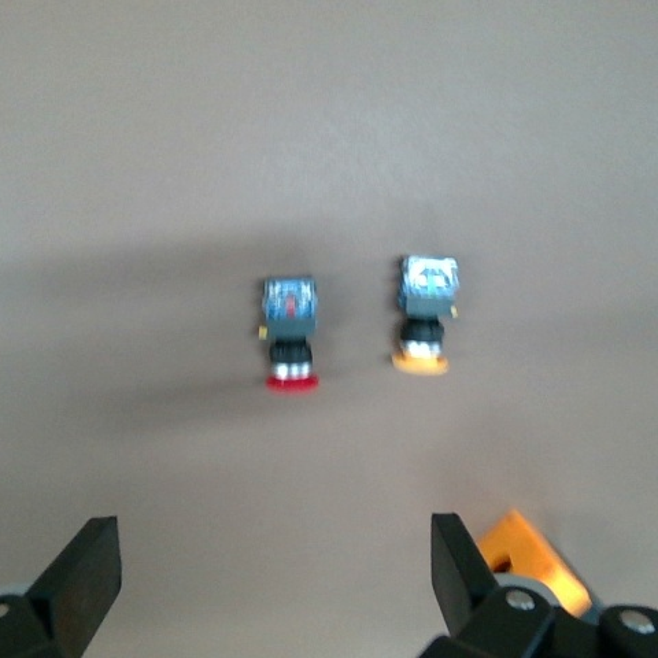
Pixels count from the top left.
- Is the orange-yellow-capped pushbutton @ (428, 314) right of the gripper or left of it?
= right
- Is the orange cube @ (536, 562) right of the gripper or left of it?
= right
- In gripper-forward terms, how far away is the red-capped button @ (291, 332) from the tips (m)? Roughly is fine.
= 0.20
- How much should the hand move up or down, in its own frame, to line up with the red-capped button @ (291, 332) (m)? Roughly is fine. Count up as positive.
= 0.04
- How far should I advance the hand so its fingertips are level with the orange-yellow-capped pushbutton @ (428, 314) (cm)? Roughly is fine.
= 20
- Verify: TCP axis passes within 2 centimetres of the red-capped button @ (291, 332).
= No.
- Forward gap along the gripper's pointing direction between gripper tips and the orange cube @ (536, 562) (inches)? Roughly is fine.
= 7
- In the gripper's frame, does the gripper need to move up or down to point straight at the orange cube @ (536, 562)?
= down
